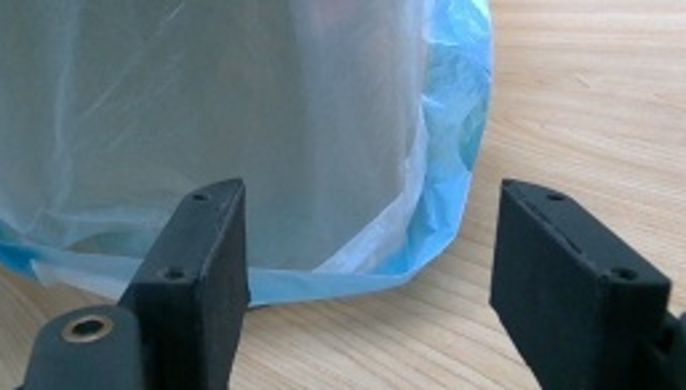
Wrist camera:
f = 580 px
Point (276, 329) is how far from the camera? 230 millimetres
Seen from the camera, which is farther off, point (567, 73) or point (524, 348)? Point (567, 73)
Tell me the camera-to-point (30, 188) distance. 201 millimetres
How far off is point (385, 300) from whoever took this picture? 231 millimetres
